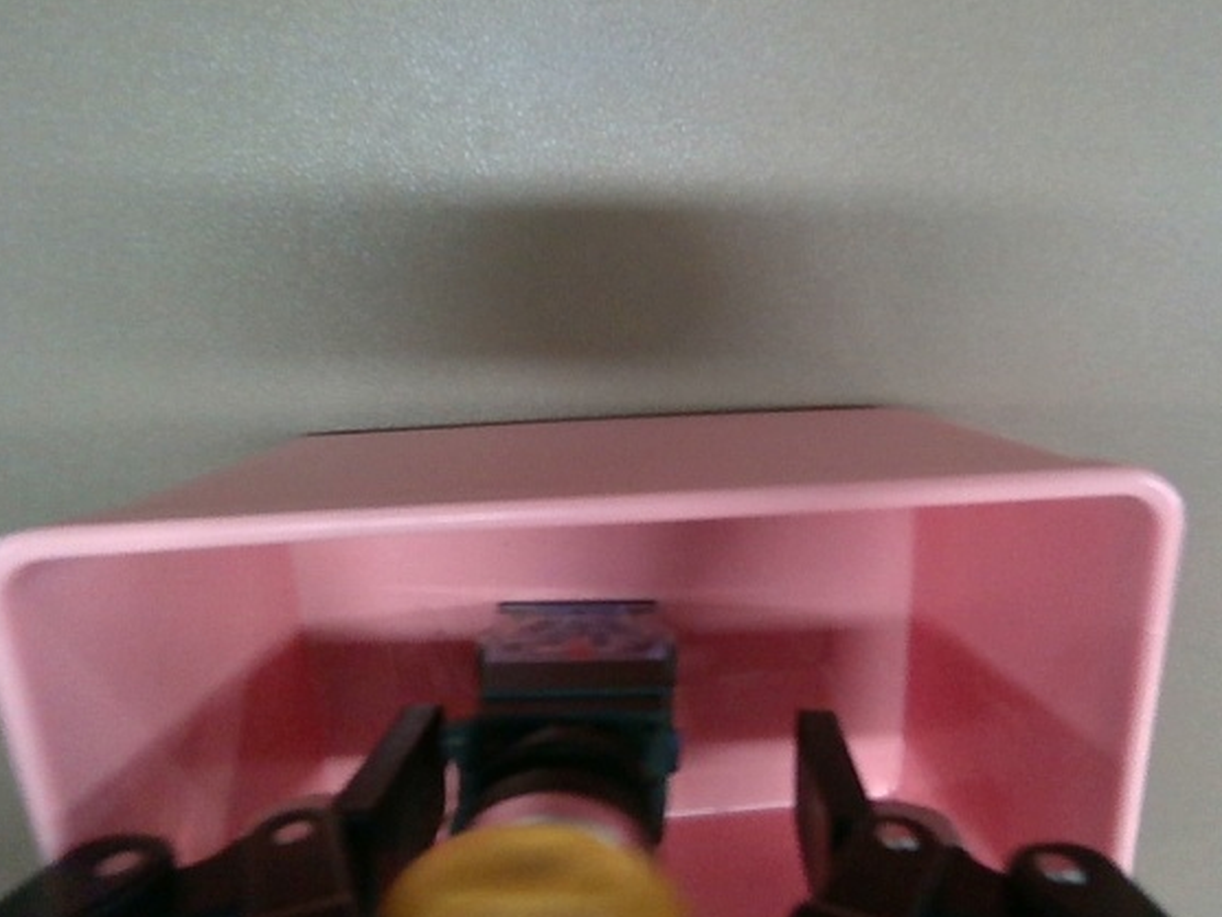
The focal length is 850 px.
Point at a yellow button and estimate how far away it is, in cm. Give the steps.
Position in the image: (538, 900)
Edge pixels: (391, 892), (674, 892)
Span in the image = 674 - 391 = 283 px
Physical span ≈ 3.5 cm
Depth = focal length × physical span / span in the image = 850 × 3.5 / 283 = 10.5 cm
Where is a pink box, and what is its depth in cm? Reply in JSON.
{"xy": [632, 503], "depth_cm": 10.5}
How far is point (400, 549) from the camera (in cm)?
17.2
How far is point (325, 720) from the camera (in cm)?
18.0
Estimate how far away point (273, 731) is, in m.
0.16
